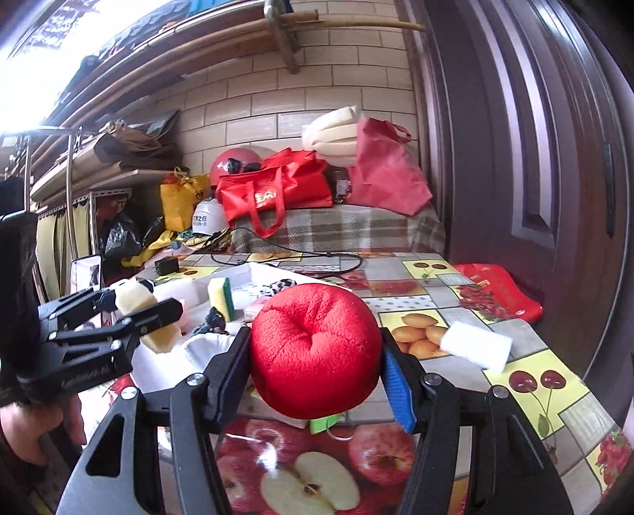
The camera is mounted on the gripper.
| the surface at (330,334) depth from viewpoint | 99mm. |
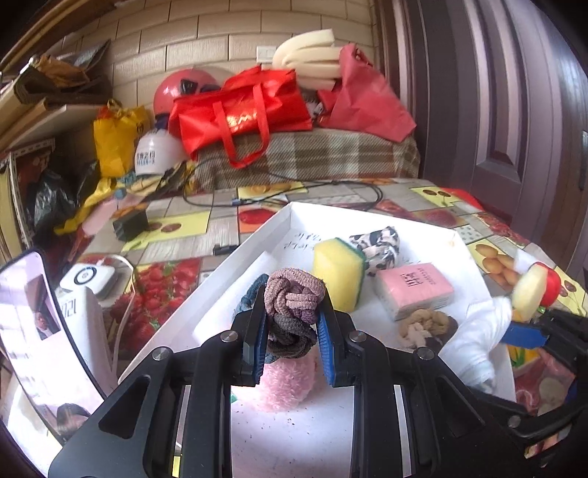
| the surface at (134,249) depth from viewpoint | 304mm. |
